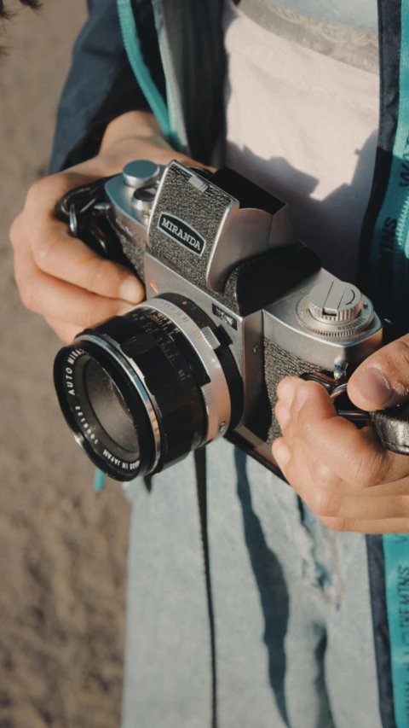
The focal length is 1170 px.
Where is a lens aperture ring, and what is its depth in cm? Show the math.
Location: (207, 359)
Edges: (164, 296), (227, 428)
Size in the image = sqrt((227 - 164)^2 + (428 - 296)^2) = 146 px
Real size: about 5.7 cm
Distance = focal length * real size / size in the image = 1170 * 5.7 / 146 = 45.7 cm
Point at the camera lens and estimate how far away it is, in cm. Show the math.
Location: (148, 387)
Edges: (70, 427), (228, 346)
Size in the image = sqrt((228 - 70)^2 + (427 - 346)^2) = 178 px
Real size: about 6.9 cm
Distance = focal length * real size / size in the image = 1170 * 6.9 / 178 = 45.4 cm
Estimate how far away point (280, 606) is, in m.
0.52
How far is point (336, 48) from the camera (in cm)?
41.3
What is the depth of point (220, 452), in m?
0.50
